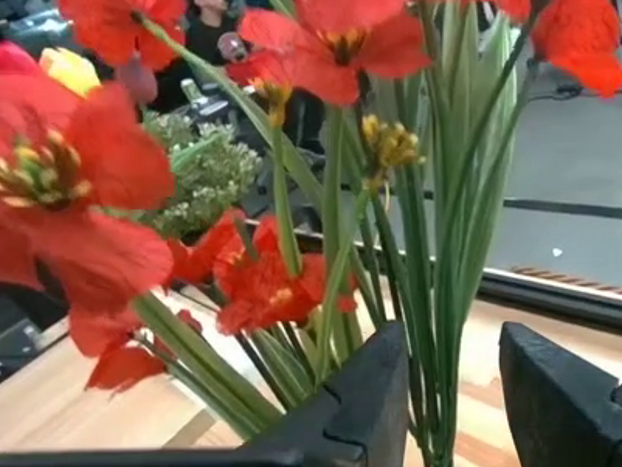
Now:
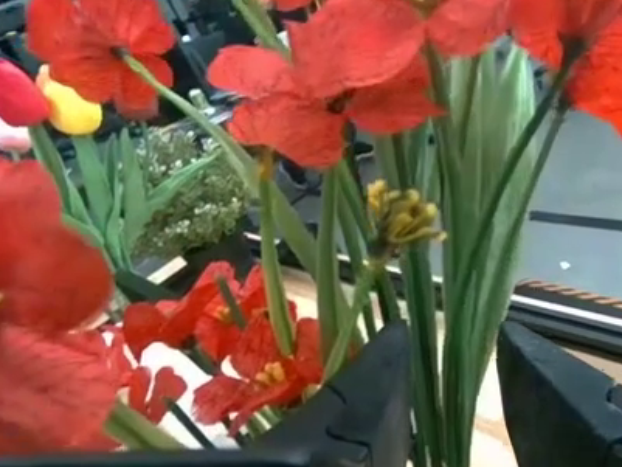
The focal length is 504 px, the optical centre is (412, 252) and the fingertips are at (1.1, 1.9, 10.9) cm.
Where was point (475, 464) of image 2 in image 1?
[464, 425]
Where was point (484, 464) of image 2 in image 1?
[471, 422]
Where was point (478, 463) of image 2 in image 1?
[465, 422]
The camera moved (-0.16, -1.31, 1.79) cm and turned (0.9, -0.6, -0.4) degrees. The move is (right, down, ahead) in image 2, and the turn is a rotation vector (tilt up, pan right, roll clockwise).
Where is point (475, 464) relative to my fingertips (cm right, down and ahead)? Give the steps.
In image 1: (464, 425)
Lens distortion: small
Without the rotation = (464, 425) rotated by (-0.9, 0.6, 0.4) degrees = (468, 434)
Parallax in y = 434 − 464 = -30 px
Pixels from centre = 434 − 252 = 182 px
Depth = (focal length × move down − pixels from centre × move ahead) ÷ parallax = (504 × (-1.31) − 182 × 1.79) ÷ (-30) = (-660.24 − 325.78) ÷ (-30) = -986.02 ÷ (-30) = 32.9 cm
Right of the camera = (x − centre x) × depth ÷ focal length = (475 − 412) × 32.9 ÷ 504 = 4.1 cm
Down from the camera = (y − centre y) × depth ÷ focal length = (464 − 252) × 32.9 ÷ 504 = 13.8 cm
From the fingertips = (right, down, depth) − fingertips = (4.1, 13.8, 32.9) − (1.1, 1.9, 10.9) = (3.0, 11.9, 22.0) cm
Between the fingers? no
